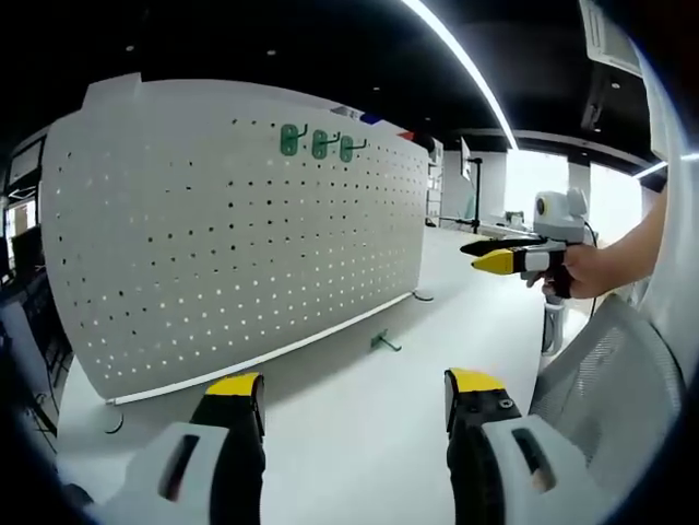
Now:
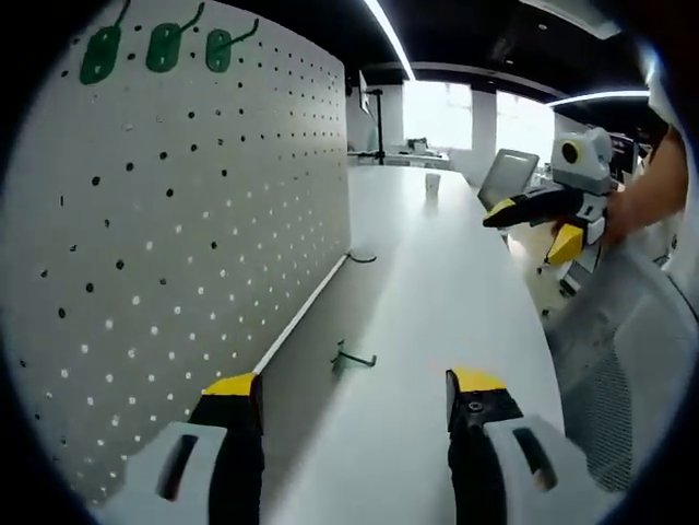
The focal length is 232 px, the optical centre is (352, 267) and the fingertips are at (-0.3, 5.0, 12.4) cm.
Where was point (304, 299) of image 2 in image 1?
[358, 312]
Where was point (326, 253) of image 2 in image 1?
[389, 287]
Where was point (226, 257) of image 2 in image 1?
[308, 265]
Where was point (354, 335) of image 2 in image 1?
[394, 332]
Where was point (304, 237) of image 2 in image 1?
[373, 270]
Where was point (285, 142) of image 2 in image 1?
[379, 206]
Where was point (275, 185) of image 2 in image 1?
[362, 231]
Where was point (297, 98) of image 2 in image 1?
[390, 179]
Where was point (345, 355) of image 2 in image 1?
[382, 339]
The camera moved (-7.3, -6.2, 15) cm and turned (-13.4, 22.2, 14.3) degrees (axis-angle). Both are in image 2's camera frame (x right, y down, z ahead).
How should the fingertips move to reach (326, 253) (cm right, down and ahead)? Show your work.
Match in image 1: (389, 287)
Lens distortion: too large to triangulate
Depth ≈ 36.1 cm
Right of the camera ≈ -4.2 cm
Down from the camera ≈ -2.3 cm
Offset = (right, down, depth) - fingertips = (-4.2, -2.3, 36.1) - (-0.3, 5.0, 12.4) = (-3.9, -7.3, 23.7) cm
Would closing now pinch that exact spot? no
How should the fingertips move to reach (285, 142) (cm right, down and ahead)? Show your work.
Match in image 1: (379, 206)
Lens distortion: too large to triangulate
Depth ≈ 21.4 cm
Right of the camera ≈ -7.1 cm
Down from the camera ≈ -13.3 cm
Offset = (right, down, depth) - fingertips = (-7.1, -13.3, 21.4) - (-0.3, 5.0, 12.4) = (-6.8, -18.3, 9.0) cm
Would closing now pinch that exact spot? no
